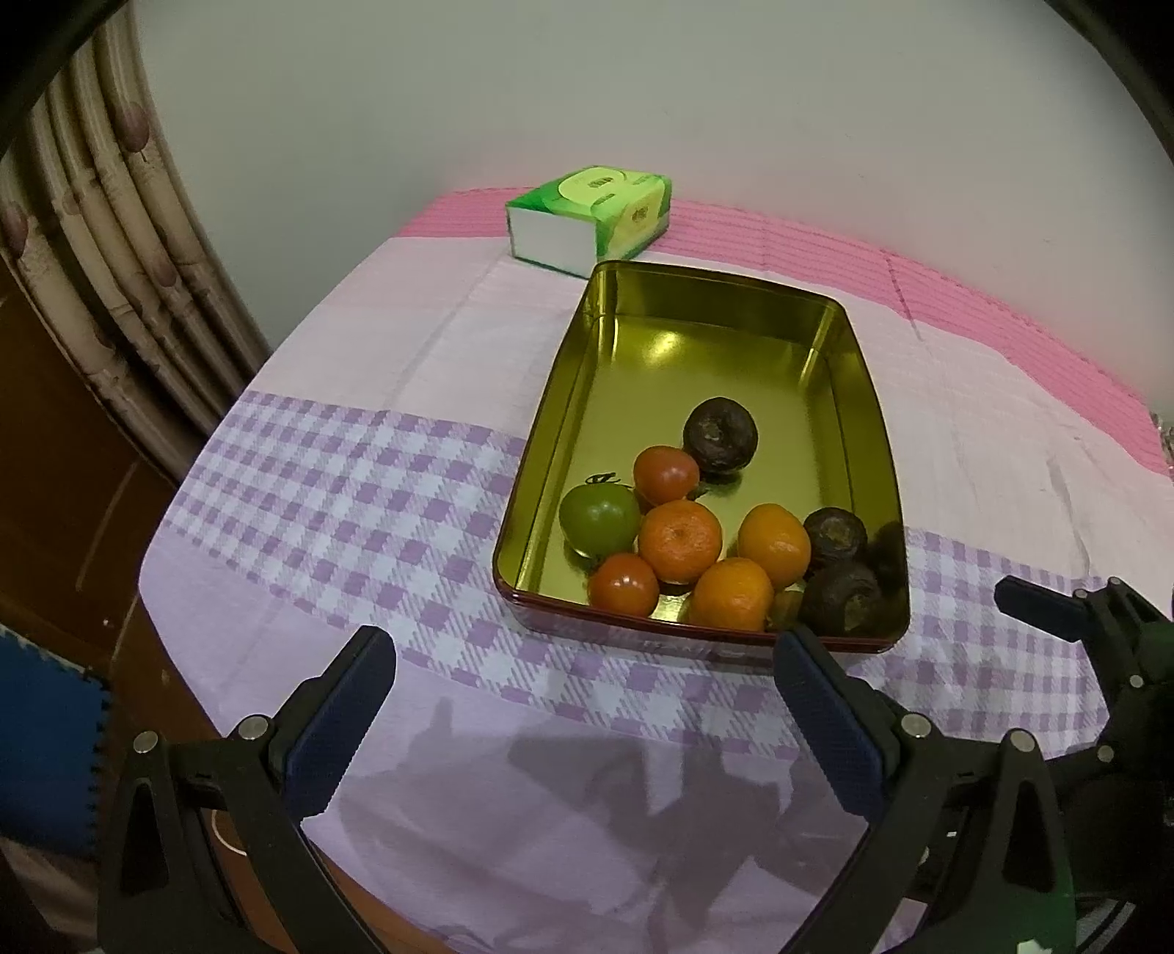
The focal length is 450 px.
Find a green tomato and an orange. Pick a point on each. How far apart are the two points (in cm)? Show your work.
Green tomato: pixel (596, 514), depth ≈ 19.9 cm
Orange: pixel (679, 538), depth ≈ 19.3 cm
Difference across the image ≈ 3.7 cm
Depth difference = 19.9 - 19.3 = 0.6 cm
Total distance = √(difference across the image² + depth difference²) = √(3.7² + 0.6²) = 3.7 cm
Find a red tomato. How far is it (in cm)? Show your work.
Pixel: (666, 475)
Edge pixels: (634, 481), (697, 464)
Apparent size = √((697 - 634)² + (481 - 464)²) = 65 px
Physical size ≈ 3.2 cm
Distance = focal length × physical size / apparent size = 450 × 3.2 / 65 = 22.2 cm
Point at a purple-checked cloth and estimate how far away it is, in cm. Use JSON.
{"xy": [536, 793], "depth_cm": 16.5}
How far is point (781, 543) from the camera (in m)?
0.189
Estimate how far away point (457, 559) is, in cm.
22.3
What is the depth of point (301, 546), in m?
0.231
